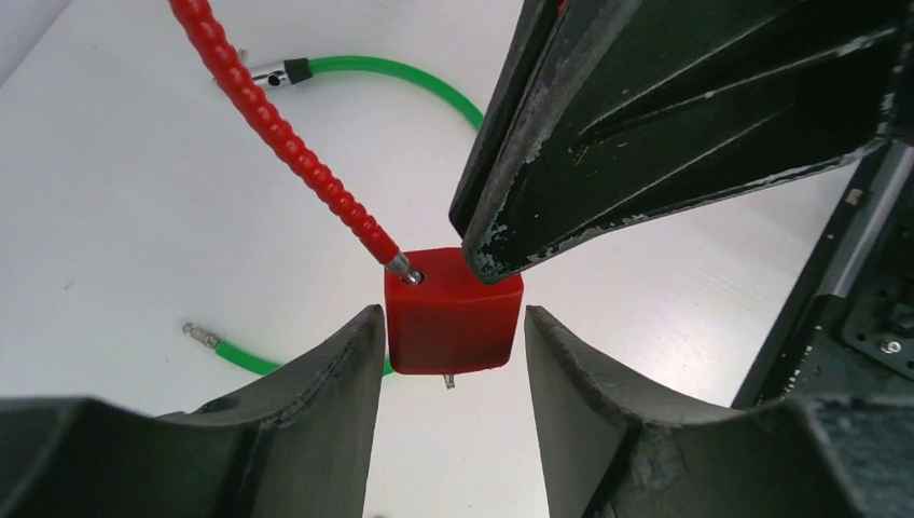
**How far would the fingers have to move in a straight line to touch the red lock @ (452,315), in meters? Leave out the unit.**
0.038

